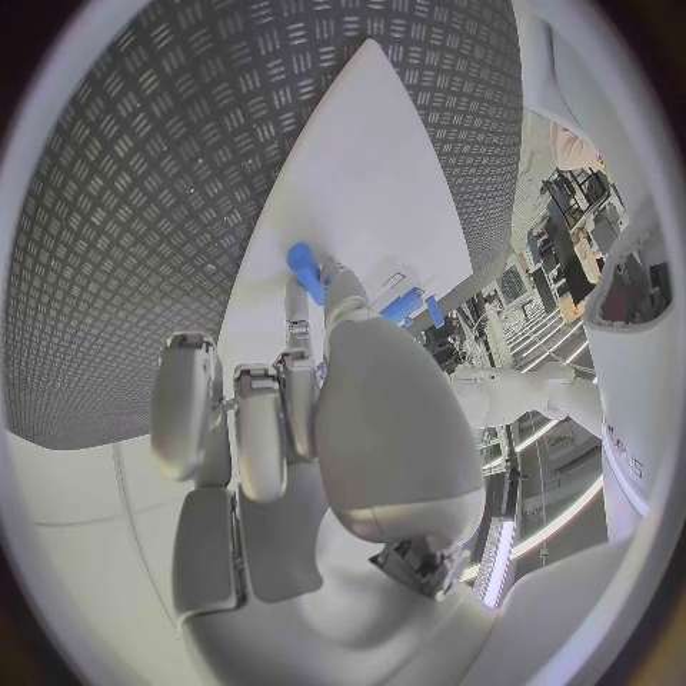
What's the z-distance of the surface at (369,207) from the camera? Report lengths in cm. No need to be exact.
About 10 cm from the camera.
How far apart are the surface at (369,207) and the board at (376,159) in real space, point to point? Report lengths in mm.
Estimated: 27 mm.
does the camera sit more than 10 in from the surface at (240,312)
no
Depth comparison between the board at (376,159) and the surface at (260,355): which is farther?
It would be the surface at (260,355).
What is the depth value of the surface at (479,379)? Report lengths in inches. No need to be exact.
Close to 14 in.
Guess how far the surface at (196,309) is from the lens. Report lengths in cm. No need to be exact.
Its depth is about 11 cm.
